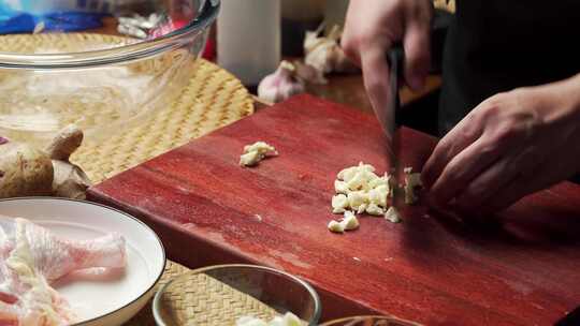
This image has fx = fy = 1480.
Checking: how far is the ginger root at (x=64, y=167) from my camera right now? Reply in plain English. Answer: It's roughly 159 centimetres from the lens.
